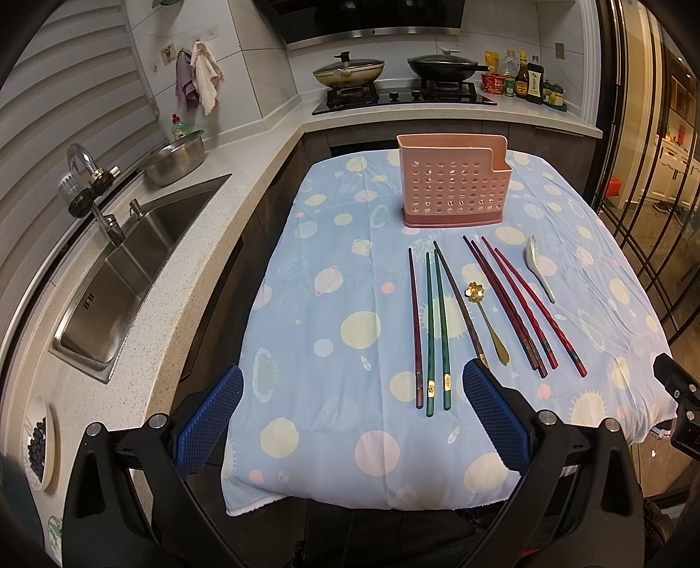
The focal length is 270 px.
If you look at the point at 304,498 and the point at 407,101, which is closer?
the point at 304,498

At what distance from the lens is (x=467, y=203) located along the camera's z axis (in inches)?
15.57

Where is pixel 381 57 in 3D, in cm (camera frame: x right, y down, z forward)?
(16.1, -118.6, 103.0)

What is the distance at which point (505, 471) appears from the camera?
188 mm

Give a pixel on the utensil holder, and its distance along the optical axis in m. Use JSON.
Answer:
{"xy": [453, 188], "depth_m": 0.379}

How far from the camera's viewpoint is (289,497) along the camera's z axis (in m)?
0.219

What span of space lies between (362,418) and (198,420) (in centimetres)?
22.2

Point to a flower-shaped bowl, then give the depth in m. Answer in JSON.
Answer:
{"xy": [487, 321], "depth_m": 0.307}

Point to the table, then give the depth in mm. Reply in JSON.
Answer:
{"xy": [333, 332], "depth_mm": 333}

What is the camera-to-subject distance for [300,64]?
3.526 ft

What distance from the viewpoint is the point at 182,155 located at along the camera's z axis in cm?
69.7

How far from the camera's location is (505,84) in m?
0.914

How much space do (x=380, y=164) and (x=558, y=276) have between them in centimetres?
46.5

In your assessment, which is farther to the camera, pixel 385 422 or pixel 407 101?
pixel 407 101

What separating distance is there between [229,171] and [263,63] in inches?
24.08

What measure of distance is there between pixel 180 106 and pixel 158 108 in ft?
0.432

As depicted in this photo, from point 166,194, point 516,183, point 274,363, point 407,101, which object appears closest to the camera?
point 274,363

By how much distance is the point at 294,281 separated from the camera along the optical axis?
0.403 metres

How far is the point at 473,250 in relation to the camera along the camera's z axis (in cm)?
38.4

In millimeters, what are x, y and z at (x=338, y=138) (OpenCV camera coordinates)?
(-46, -541, 903)
